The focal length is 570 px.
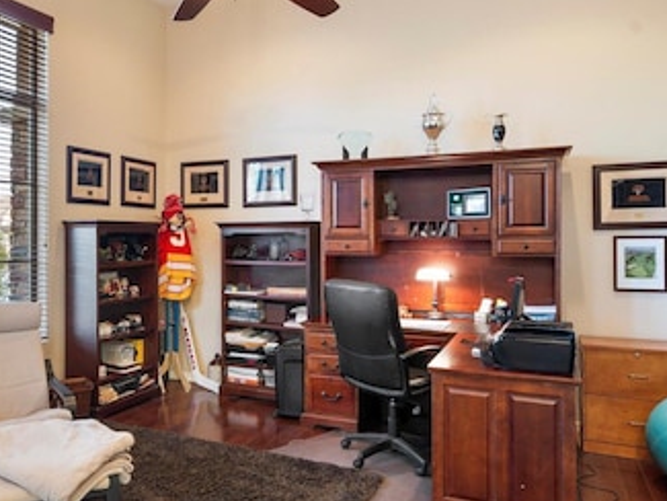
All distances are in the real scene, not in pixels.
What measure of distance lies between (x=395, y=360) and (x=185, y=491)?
141cm

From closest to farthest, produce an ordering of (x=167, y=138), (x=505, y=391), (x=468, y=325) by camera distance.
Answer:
(x=505, y=391)
(x=468, y=325)
(x=167, y=138)

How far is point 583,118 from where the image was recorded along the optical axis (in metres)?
4.58

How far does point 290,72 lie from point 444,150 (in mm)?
1579

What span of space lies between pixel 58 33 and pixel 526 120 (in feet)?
12.3

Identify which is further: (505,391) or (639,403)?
(639,403)

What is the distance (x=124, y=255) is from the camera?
15.9 ft

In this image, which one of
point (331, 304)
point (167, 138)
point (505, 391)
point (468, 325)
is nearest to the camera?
point (505, 391)

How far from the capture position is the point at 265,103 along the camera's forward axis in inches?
209

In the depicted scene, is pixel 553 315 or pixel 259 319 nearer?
pixel 553 315

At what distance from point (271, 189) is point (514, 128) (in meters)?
2.05

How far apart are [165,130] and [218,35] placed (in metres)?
1.08

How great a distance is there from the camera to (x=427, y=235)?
461 cm

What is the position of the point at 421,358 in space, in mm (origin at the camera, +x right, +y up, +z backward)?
(536, -703, -3934)

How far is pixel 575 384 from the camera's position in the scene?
9.19 ft

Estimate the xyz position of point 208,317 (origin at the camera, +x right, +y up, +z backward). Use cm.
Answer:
(-125, -65, -543)

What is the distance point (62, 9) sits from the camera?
4.26 metres

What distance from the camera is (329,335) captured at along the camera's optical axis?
14.6 feet

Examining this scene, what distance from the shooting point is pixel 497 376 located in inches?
113

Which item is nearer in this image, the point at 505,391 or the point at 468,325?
the point at 505,391

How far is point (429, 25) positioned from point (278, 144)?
5.26ft

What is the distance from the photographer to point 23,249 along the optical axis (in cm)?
400

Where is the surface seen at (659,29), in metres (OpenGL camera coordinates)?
(2.19, 1.54, -4.44)
